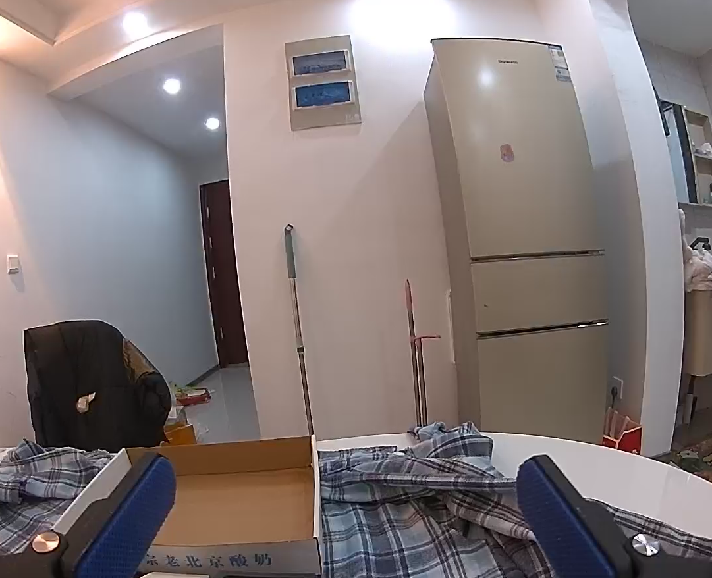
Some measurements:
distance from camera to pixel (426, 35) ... 1.74 m.
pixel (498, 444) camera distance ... 0.46 m.
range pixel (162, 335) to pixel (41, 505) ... 3.24 m.
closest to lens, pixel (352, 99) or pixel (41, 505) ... Pixel (41, 505).
